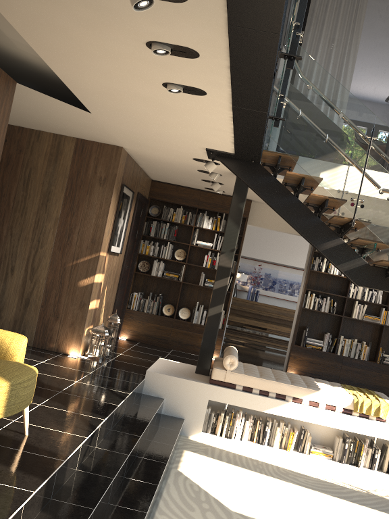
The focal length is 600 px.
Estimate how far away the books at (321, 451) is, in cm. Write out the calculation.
Edges: (310, 448), (333, 454)
True size ≈ 27.9 cm
Apparent size = √((333 − 310)² + (454 − 448)²) = 24 px
Depth = focal length × true size / apparent size = 600 × 27.9 / 24 = 697.5 cm
